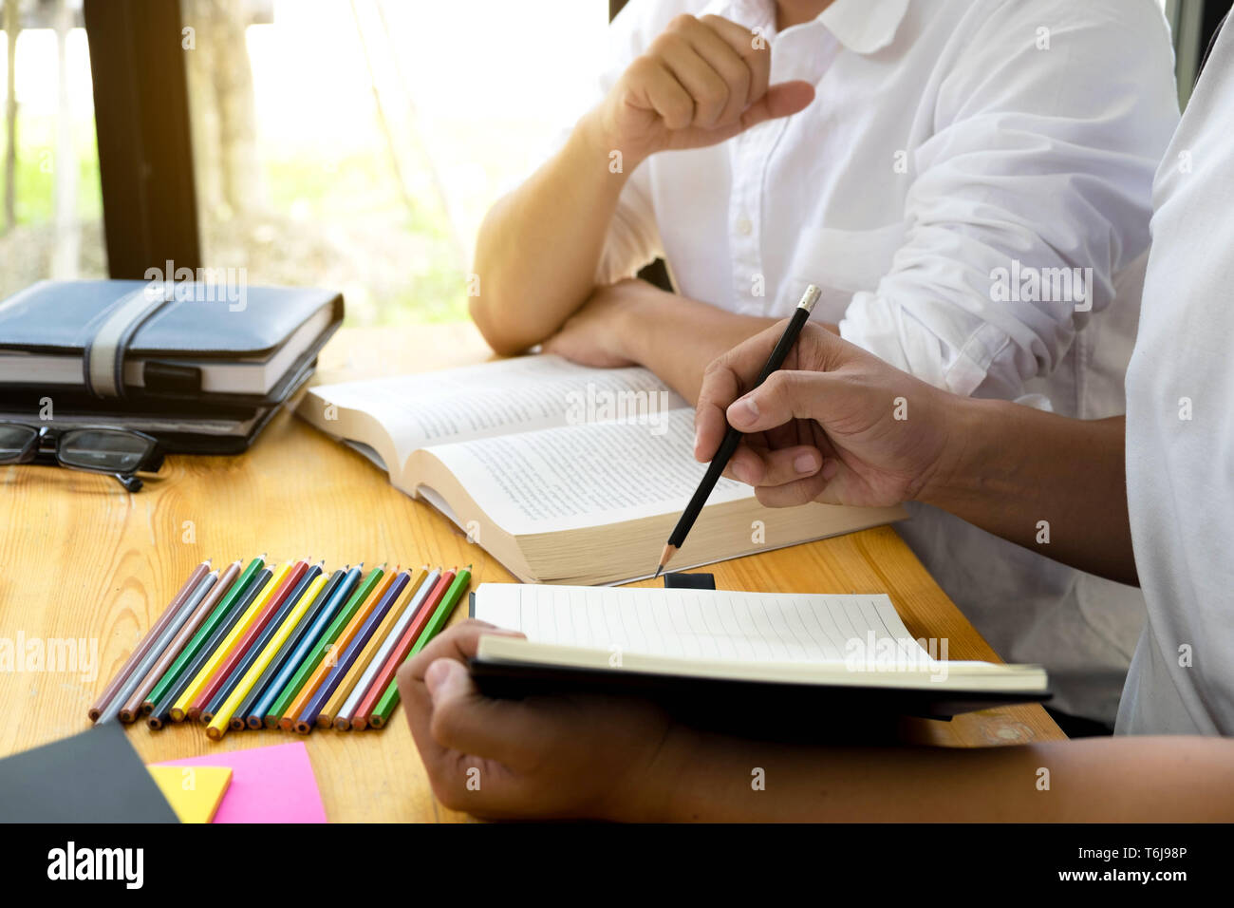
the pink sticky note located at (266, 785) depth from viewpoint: 597 millimeters
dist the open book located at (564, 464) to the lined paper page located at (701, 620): 184 millimeters
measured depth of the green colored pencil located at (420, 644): 679 millimeters
